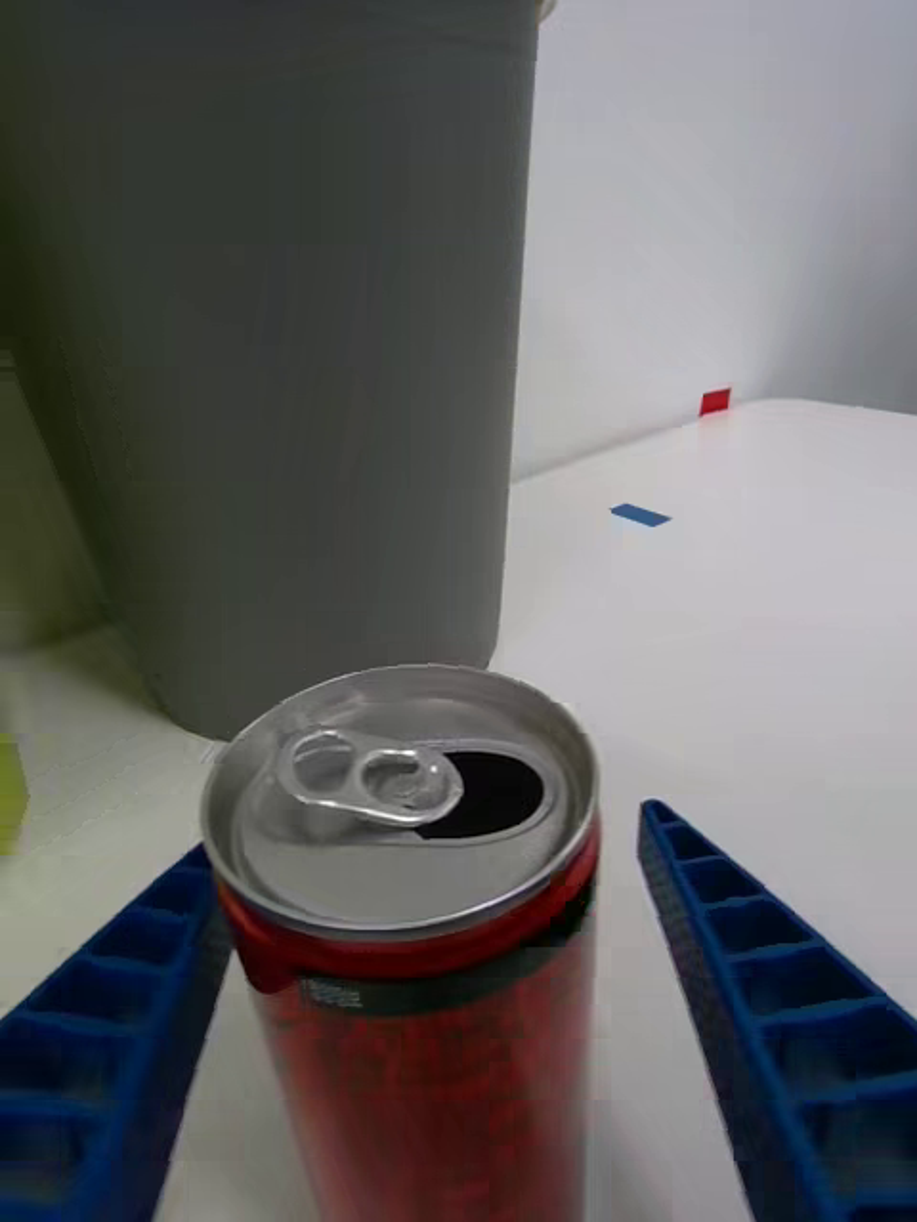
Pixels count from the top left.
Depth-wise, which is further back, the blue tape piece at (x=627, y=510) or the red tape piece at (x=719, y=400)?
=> red tape piece
